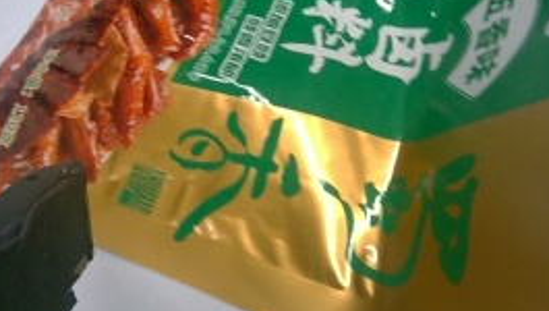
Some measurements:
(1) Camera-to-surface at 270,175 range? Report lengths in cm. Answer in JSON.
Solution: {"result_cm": 13.1}
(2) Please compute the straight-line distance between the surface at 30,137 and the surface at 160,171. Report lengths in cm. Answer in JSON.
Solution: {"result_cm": 5.7}
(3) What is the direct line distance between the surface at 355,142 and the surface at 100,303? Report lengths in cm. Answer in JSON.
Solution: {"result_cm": 8.9}
